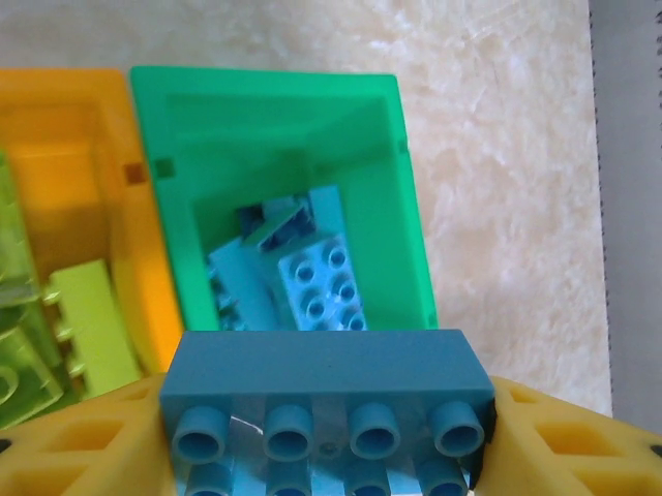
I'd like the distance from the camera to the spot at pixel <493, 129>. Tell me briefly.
Depth: 35.9 cm.
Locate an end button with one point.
I can't answer that: there isn't an end button in the photo.
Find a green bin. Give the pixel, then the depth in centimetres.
<412, 207>, 20.2 cm
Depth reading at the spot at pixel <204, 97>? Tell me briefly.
Depth: 15.0 cm.
